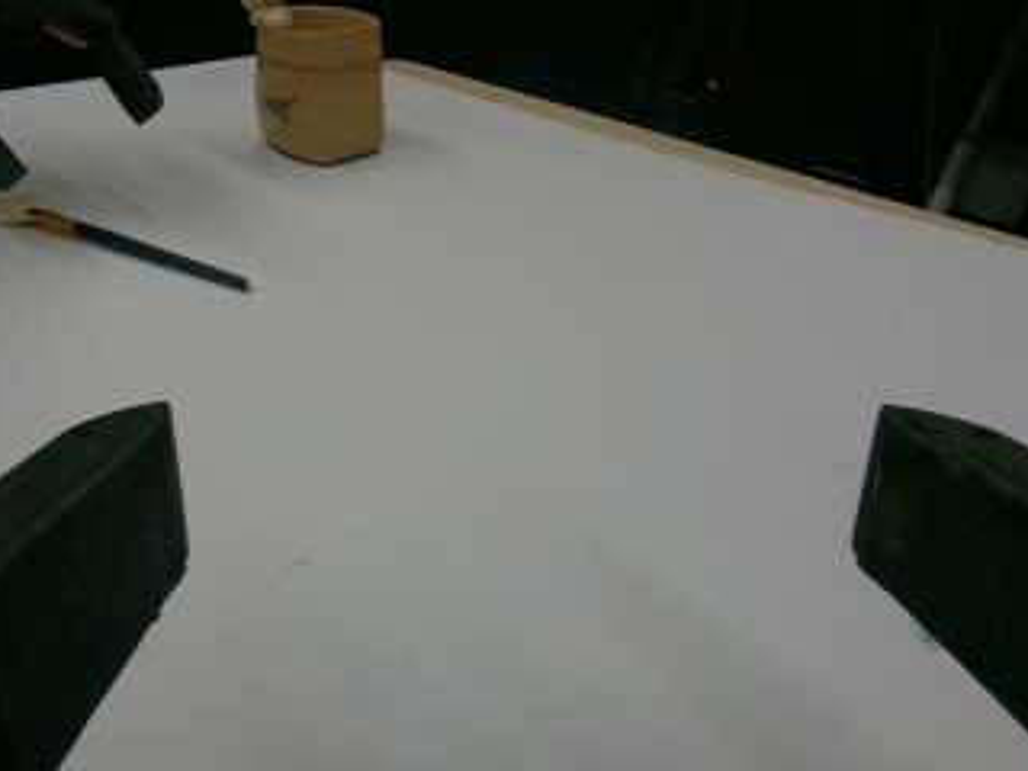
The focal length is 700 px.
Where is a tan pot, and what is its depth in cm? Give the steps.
Position in the image: (322, 81)
Edge pixels: (254, 85), (379, 80)
Size in the image = √((379 − 254)² + (85 − 80)²) = 125 px
Physical size ≈ 7.5 cm
Depth = focal length × physical size / size in the image = 700 × 7.5 / 125 = 42.0 cm
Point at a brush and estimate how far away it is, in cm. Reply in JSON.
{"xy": [139, 248], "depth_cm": 33.1}
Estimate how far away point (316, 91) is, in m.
0.40
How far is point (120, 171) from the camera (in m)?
0.43
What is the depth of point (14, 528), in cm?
6.0
